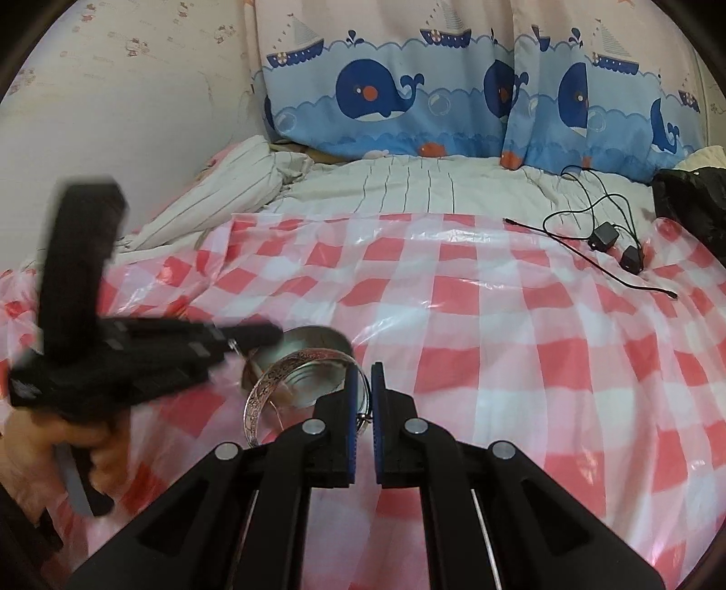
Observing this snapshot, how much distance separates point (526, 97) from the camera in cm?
49.6

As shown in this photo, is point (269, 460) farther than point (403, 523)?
No

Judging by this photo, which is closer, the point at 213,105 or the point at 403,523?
the point at 403,523

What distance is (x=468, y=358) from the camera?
23.7 centimetres

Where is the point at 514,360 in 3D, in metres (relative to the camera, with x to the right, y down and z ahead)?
(0.130, 0.048, 0.214)

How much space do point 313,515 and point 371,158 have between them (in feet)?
2.932

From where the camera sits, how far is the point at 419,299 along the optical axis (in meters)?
0.316

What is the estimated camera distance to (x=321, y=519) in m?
0.144

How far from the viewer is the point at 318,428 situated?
3.04 inches

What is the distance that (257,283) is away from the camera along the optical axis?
40.8cm

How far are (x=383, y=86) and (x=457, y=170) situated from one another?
38.8cm

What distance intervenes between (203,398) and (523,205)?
64.1 cm

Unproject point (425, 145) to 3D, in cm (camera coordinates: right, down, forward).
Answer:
(19.7, -52.0, 79.4)

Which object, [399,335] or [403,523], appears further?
[399,335]

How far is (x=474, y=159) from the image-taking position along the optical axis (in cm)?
73.2

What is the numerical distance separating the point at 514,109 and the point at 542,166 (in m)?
0.181

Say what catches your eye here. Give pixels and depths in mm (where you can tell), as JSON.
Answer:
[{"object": "red-and-white checked cloth", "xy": [499, 317], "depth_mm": 275}, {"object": "charger cable", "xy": [604, 236]}, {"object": "round metal tin", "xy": [313, 358], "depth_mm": 166}, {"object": "engraved silver bangle", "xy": [272, 381]}]

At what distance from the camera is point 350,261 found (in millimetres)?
430
